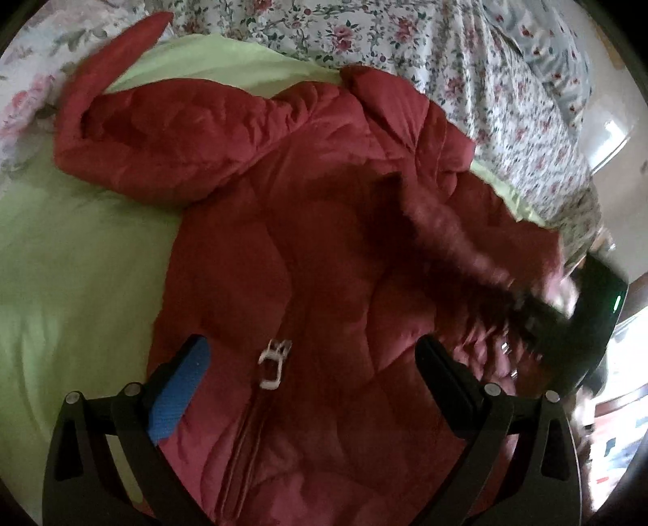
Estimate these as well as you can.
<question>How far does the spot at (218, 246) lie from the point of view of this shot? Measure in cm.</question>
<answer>16.2cm from the camera.</answer>
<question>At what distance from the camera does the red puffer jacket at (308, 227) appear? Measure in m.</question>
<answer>That's 0.191m.</answer>
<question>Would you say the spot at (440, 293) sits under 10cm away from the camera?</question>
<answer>No.</answer>
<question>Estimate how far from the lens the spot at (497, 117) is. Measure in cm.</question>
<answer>The depth is 35.0cm.</answer>
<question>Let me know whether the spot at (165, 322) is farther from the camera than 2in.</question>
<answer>Yes.</answer>
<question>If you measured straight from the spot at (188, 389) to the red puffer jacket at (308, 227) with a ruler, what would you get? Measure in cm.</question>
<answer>My estimate is 14.3cm.</answer>
